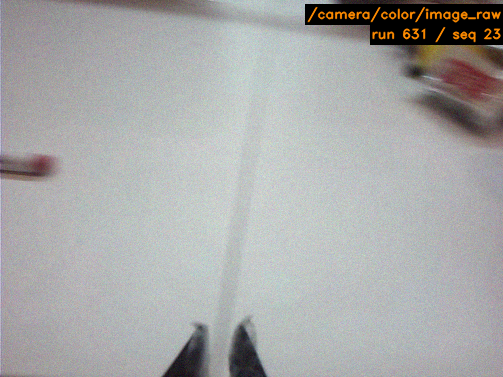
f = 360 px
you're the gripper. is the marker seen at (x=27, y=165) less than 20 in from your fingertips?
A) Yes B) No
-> A) Yes
